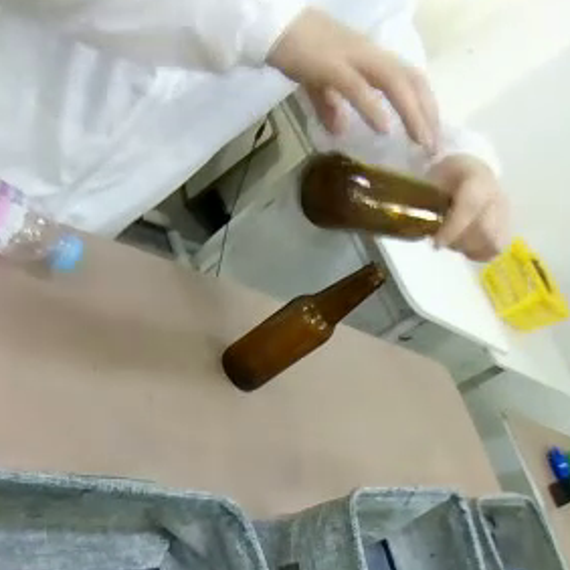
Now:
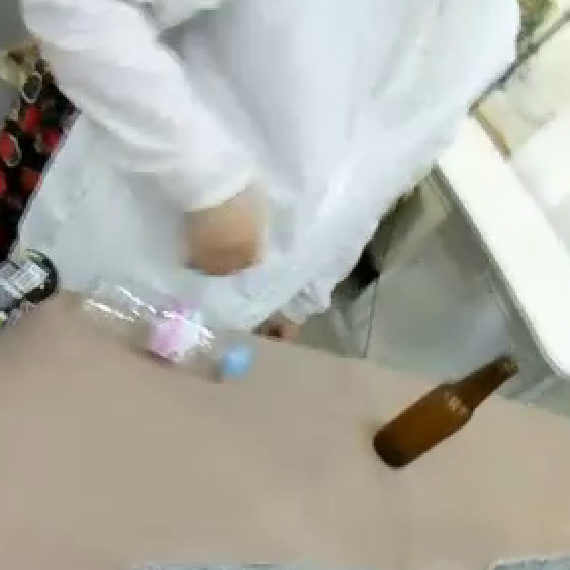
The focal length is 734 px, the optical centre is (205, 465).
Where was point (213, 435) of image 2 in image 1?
[38, 337]
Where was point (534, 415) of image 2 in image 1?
[395, 349]
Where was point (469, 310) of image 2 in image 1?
[326, 252]
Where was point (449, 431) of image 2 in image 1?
[307, 349]
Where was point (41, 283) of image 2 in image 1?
out of view
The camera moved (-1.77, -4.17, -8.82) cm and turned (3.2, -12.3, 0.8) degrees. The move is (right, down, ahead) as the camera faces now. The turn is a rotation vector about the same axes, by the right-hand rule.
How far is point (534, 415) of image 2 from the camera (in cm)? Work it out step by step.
In image 1: (395, 349)
Lens distortion: too large to triangulate
Estimated depth ≈ 113.8 cm
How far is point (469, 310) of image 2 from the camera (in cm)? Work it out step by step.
In image 1: (326, 252)
Lens distortion: too large to triangulate
Estimated depth ≈ 230.4 cm
